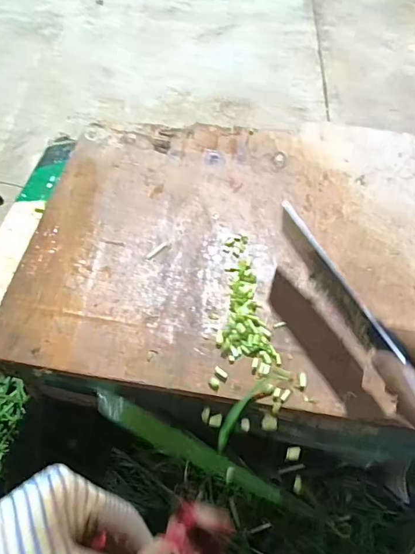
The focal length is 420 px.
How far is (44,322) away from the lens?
0.486 m

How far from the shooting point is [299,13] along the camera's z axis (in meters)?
1.806

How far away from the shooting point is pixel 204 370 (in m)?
0.459

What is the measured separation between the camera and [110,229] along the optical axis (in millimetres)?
572

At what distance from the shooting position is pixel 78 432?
69.0 cm

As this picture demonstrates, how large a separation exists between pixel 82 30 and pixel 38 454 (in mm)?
1515

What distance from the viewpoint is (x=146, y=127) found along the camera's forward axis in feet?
2.339

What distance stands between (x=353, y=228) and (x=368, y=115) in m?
1.009

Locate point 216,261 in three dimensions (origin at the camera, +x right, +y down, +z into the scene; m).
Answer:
(0.012, -0.016, 0.550)

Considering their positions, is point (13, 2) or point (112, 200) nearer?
point (112, 200)

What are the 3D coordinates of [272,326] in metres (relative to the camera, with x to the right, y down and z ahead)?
(0.077, 0.061, 0.497)

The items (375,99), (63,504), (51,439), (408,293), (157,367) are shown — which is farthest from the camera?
(375,99)

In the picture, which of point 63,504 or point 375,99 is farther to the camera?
point 375,99

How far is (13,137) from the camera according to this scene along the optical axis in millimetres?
1329

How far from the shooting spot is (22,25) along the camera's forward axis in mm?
1672

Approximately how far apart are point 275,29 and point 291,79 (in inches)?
12.25

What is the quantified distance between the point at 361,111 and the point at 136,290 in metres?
1.240

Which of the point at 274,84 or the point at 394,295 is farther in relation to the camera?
the point at 274,84

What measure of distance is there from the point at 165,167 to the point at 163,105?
33.87 inches

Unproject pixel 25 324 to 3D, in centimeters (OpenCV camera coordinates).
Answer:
(-20.8, 5.6, 48.2)

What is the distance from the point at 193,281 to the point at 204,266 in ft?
0.088

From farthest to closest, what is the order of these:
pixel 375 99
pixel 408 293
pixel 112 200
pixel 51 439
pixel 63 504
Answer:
1. pixel 375 99
2. pixel 51 439
3. pixel 112 200
4. pixel 408 293
5. pixel 63 504

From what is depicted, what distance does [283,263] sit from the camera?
554 mm
